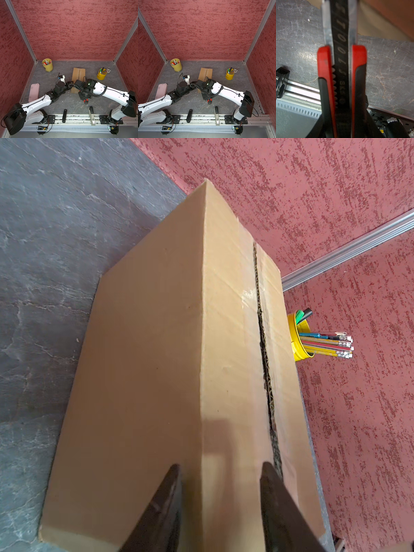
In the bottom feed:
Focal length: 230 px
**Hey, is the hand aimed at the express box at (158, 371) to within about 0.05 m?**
Yes.

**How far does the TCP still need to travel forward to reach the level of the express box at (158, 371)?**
Approximately 5.0 cm.

